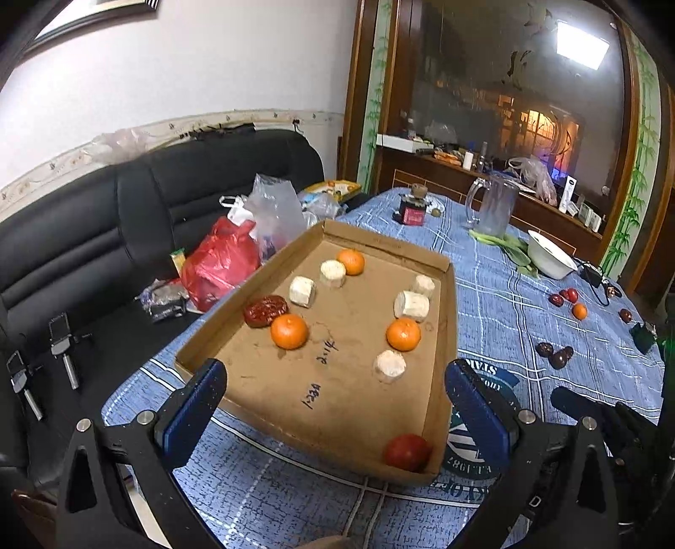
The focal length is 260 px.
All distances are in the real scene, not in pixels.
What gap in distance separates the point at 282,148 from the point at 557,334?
126.8 centimetres

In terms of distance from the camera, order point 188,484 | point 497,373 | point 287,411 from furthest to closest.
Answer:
point 497,373, point 287,411, point 188,484

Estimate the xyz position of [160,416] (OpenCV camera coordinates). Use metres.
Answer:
(-0.056, 0.042, 0.061)

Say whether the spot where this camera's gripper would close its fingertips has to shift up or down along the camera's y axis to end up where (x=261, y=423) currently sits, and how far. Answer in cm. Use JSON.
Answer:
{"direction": "down", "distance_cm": 5.4}

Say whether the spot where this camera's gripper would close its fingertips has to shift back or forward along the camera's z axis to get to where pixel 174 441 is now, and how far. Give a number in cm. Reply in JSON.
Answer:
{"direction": "back", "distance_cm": 7.4}

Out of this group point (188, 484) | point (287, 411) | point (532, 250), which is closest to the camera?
point (188, 484)

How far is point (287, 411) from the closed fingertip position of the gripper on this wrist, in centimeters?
9.3

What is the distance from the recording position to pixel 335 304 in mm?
290

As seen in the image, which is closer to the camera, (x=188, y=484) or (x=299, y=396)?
(x=188, y=484)

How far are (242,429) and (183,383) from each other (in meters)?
0.065

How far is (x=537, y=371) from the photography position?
0.234m

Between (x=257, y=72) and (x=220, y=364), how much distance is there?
1487 millimetres

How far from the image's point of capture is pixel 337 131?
1.580 m

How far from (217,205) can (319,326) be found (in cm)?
89.0

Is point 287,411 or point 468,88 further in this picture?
point 468,88

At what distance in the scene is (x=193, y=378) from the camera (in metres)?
0.083

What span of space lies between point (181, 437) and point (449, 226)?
2.028 ft

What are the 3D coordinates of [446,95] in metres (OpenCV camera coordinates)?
(0.582, -1.000, 1.016)

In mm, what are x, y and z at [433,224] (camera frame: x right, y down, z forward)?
(222, -139, 556)

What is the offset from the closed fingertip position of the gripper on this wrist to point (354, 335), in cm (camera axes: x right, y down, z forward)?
(1.8, 1.7, 12.8)

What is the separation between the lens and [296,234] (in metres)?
0.833

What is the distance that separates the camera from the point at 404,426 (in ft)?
0.608

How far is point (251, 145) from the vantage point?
1012 millimetres

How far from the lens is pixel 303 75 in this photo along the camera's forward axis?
1.176 m

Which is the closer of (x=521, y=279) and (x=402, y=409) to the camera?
(x=402, y=409)

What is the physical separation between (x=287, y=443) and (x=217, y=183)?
40.84 inches

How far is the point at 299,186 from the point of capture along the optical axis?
122.5 cm
